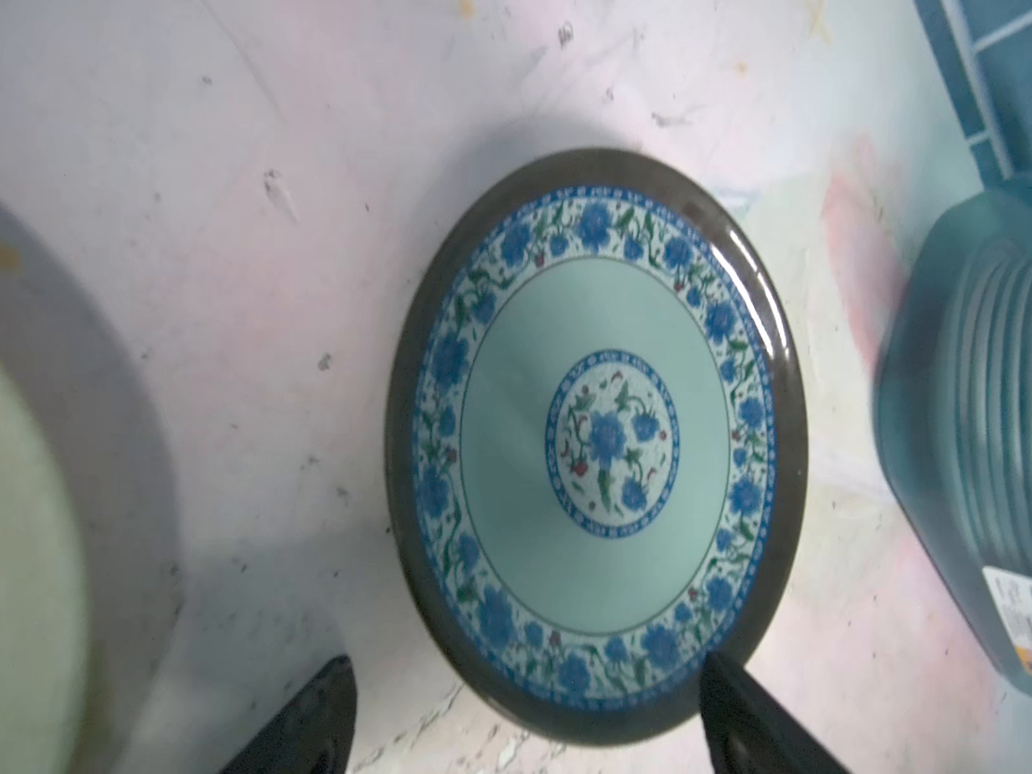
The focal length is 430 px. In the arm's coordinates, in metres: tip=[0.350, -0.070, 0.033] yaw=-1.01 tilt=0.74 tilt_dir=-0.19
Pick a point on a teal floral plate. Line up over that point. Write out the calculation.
Teal floral plate: at (593, 442)
Spot straight below the gripper: (501, 637)
Error right in the picture: about 0.033 m
Error up in the picture: about 0.044 m
Picture right, in the arm's axes = (cos(yaw), sin(yaw)) = (cos(-1.01), sin(-1.01)) = (0.532, -0.847)
Picture up, in the arm's axes = (-sin(yaw), cos(yaw)) = (0.847, 0.532)
Move = error right * picture right + error up * picture up = 0.033 * (0.532, -0.847) + 0.044 * (0.847, 0.532) = (0.055, -0.005) m
Target = tip + move = (0.350, -0.070) + (0.055, -0.005) = (0.405, -0.075) m
Length of the move = sqrt(0.055^2 + (-0.005)^2) = 0.055 m
Lined up to begin with (within 0.02 m)? 0.055 >= 0.02, so no
